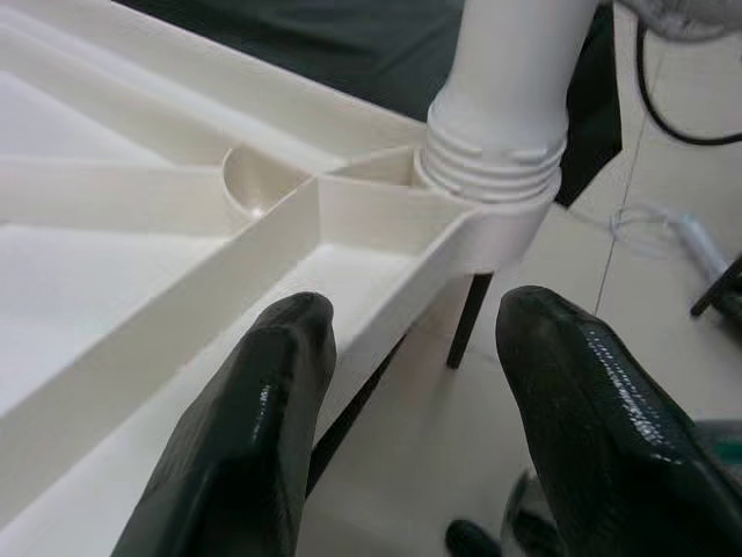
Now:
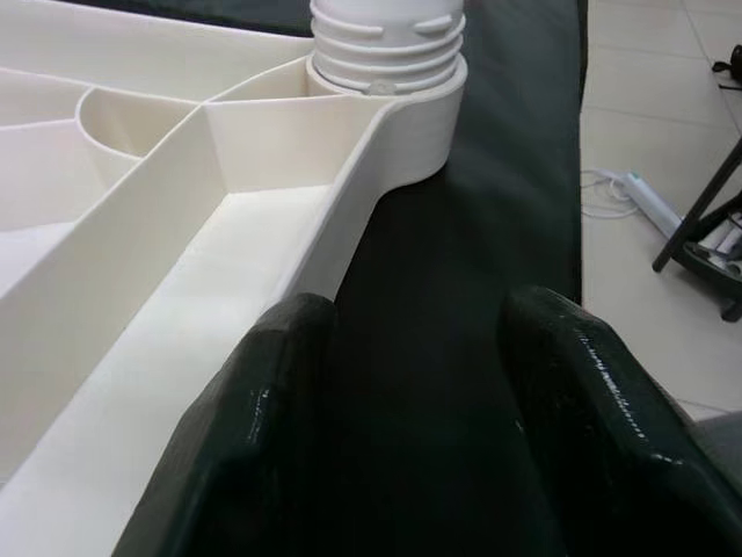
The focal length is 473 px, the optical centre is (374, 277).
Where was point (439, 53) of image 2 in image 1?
moved
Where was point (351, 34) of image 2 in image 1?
moved
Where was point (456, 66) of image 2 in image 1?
moved
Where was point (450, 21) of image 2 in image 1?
moved
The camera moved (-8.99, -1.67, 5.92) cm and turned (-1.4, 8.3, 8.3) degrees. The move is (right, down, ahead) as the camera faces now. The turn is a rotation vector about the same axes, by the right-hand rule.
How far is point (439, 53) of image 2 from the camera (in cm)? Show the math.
In image 1: it moved, so can't triangulate
Depth ≈ 16.8 cm
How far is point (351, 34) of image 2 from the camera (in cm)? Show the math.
In image 1: it moved, so can't triangulate
Depth ≈ 16.0 cm
